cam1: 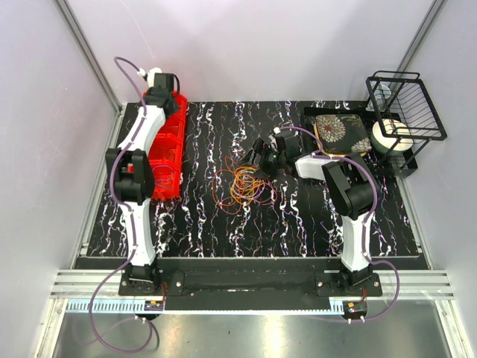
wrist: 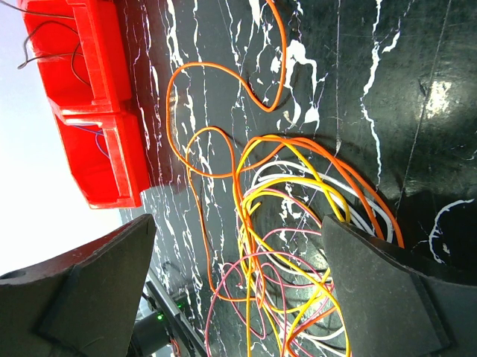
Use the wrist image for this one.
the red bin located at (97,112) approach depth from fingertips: 18.4 cm
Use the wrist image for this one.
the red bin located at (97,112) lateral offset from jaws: left by 15.6 cm
